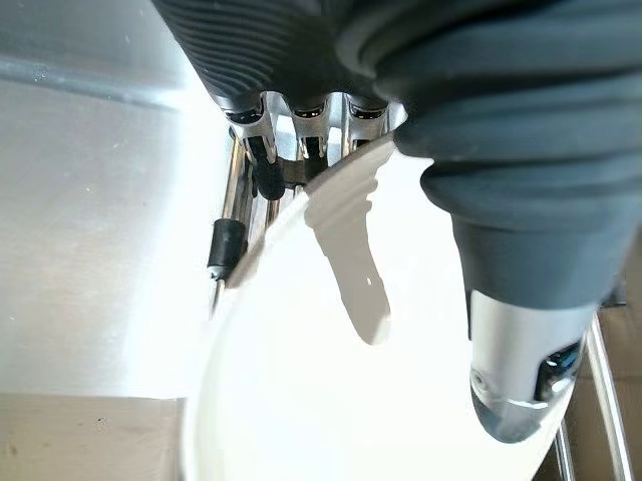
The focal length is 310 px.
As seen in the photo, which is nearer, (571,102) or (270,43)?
(571,102)

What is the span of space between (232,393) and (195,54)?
118 mm

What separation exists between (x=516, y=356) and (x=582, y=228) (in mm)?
31

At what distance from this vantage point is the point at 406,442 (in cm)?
16.6

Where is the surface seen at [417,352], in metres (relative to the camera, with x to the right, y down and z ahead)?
(0.047, 0.049, 0.164)

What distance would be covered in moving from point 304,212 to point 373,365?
0.294 feet

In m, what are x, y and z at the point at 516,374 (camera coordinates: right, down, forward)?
(0.043, 0.026, 0.071)

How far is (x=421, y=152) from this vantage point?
60 mm

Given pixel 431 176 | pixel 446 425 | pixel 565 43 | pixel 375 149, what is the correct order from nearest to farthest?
pixel 565 43
pixel 431 176
pixel 375 149
pixel 446 425

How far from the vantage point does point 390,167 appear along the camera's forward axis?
11.9 centimetres

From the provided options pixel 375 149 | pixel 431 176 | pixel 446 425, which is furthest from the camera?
pixel 446 425

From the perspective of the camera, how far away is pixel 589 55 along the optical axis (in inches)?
1.59

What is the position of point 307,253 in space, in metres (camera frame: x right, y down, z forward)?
(-0.008, -0.002, 0.126)

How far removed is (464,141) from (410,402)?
0.151 m

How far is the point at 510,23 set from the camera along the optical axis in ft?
0.134

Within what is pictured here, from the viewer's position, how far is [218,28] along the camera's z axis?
6.6 centimetres

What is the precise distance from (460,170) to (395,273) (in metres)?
0.093

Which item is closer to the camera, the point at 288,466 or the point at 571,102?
the point at 571,102

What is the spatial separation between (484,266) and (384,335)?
10.0 centimetres

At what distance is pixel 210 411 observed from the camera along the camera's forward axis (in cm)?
12.3

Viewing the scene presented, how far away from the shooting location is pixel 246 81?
0.282 feet

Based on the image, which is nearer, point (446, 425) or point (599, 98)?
point (599, 98)

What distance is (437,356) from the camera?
16.8 centimetres
